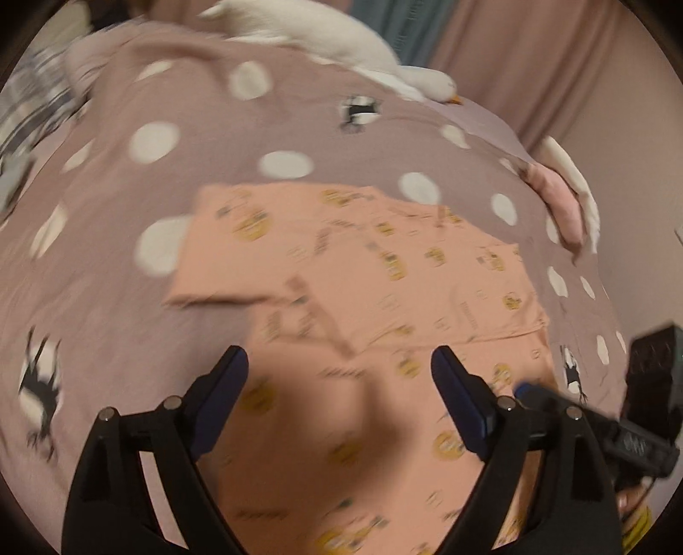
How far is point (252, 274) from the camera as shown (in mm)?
200

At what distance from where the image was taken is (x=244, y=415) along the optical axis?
0.455 ft

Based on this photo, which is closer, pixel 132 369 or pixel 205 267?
pixel 132 369

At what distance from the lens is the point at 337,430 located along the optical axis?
0.150 m

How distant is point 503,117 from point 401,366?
1.361m

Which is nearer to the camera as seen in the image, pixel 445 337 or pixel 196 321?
pixel 196 321

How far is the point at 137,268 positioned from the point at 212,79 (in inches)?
12.75

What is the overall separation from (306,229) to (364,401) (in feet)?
0.553

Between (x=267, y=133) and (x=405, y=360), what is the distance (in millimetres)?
347

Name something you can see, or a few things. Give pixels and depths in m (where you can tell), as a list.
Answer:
- white plush goose (324,30)
- mauve bedspread (127,265): 0.168 m
- peach garment (384,273): 0.240 m
- folded pink cloth (559,200): 0.409 m

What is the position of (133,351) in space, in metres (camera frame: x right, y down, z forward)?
(-0.148, 0.050, 0.135)

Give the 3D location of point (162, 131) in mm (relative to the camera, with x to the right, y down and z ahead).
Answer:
(-250, -204, 252)

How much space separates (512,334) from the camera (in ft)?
0.817

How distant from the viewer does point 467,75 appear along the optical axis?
2.649ft

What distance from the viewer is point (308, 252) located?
23.4cm

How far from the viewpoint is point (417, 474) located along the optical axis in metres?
0.141

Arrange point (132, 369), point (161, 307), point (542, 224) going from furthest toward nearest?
1. point (542, 224)
2. point (161, 307)
3. point (132, 369)

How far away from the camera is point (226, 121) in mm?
301
